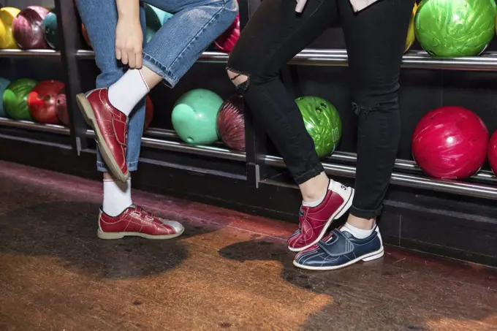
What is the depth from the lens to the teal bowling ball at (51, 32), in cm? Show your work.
Opposite edges: (51, 11), (51, 48)
True size across the view ≈ 18.1 cm
Size in pixels = 48 − 11 = 37 px
Focal length ≈ 560 px
Distance from the camera = focal length × true size / size in pixels = 560 × 18.1 / 37 = 273.9 cm
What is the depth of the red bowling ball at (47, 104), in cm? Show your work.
Opposite edges: (47, 79), (47, 123)
True size across the view ≈ 22.0 cm
Size in pixels = 123 − 79 = 44 px
Distance from the camera = focal length × true size / size in pixels = 560 × 22.0 / 44 = 280.0 cm
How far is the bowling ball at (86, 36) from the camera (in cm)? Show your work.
Opposite edges: (82, 23), (90, 47)
True size across the view ≈ 11.9 cm
Size in pixels = √((90 − 82)² + (47 − 23)²) = 25 px
Distance from the camera = focal length × true size / size in pixels = 560 × 11.9 / 25 = 266.6 cm
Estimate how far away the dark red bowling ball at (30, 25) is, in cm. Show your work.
Opposite edges: (30, 5), (30, 49)
True size across the view ≈ 21.6 cm
Size in pixels = 49 − 5 = 44 px
Distance from the camera = focal length × true size / size in pixels = 560 × 21.6 / 44 = 274.9 cm
